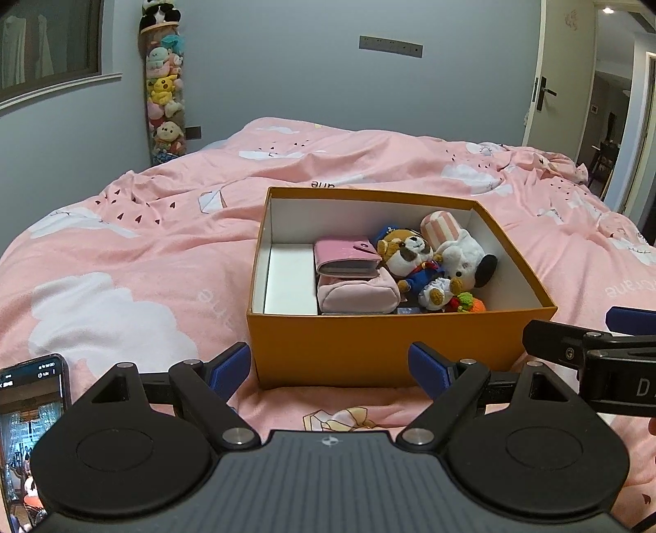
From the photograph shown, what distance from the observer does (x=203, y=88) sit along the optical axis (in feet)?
5.274

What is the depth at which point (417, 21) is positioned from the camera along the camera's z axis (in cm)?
138.1

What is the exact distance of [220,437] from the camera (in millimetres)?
58

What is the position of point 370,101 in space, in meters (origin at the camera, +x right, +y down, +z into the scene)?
(0.264, -1.103, 1.728)

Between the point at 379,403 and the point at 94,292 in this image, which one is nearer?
the point at 94,292

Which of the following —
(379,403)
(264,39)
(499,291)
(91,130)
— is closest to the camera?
(379,403)

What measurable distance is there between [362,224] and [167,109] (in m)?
1.831

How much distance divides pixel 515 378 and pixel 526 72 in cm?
230.0

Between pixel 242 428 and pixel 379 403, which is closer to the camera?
pixel 242 428

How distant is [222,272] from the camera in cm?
29.8

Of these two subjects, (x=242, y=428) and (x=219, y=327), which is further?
(x=219, y=327)

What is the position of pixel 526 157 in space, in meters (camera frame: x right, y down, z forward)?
(0.775, -0.457, 0.958)

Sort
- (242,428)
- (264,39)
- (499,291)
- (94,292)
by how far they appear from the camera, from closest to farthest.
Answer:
1. (242,428)
2. (94,292)
3. (499,291)
4. (264,39)

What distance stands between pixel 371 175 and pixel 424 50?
1582 mm

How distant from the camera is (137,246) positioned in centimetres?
32.4

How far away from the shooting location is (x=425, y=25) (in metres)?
1.392

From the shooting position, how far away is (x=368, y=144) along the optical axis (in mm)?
684

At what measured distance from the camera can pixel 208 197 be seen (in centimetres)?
47.5

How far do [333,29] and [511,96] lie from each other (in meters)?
1.240

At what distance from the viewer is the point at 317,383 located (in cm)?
27.1

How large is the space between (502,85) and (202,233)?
2.103 m

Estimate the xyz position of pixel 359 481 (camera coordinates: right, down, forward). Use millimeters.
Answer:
(6, 38, 46)

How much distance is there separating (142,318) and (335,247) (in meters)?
0.244
